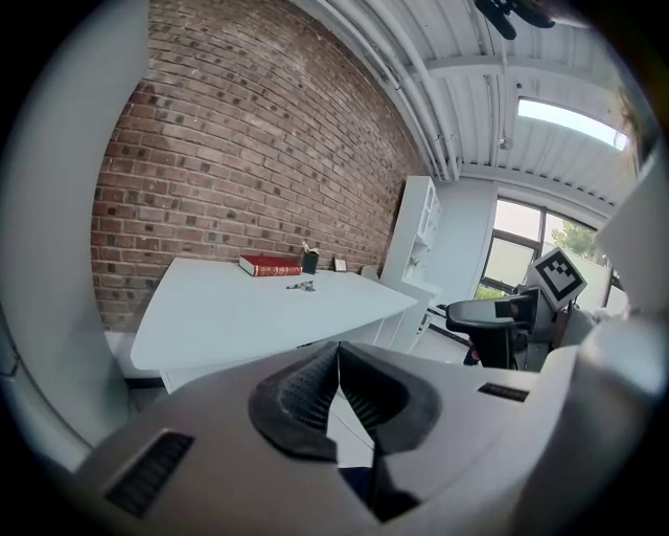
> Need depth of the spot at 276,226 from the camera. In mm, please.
About 807 millimetres.
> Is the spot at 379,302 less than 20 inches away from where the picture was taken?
No.
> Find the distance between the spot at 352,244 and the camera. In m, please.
About 1.296 metres.
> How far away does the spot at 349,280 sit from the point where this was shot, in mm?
About 1030 millimetres.
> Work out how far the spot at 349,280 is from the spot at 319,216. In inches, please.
About 18.1 inches.
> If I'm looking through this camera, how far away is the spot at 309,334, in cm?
About 35.7 centimetres.
